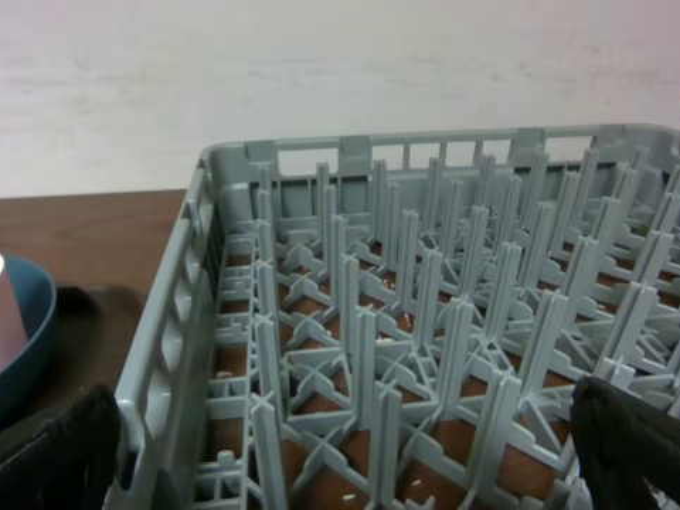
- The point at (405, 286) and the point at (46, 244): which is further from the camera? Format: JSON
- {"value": "point at (46, 244)"}
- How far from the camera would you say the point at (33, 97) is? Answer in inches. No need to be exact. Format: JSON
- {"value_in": 20}
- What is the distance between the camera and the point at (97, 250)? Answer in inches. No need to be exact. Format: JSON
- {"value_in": 18}
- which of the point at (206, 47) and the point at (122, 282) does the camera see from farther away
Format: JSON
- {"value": "point at (206, 47)"}
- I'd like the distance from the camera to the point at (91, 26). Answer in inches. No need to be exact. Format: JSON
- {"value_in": 19}
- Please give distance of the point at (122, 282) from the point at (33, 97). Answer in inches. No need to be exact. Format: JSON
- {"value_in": 11}
